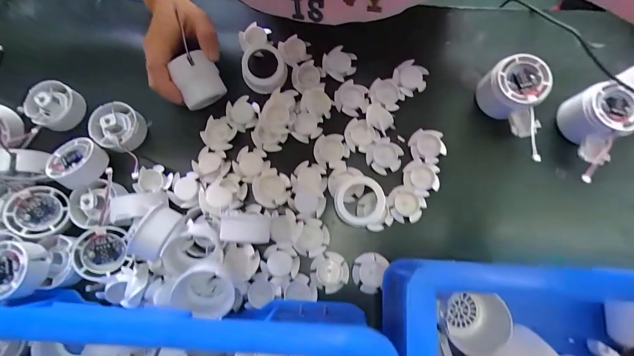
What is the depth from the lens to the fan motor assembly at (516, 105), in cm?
33.7
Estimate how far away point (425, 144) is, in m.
0.344
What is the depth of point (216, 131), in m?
0.352
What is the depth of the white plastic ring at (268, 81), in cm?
35.8
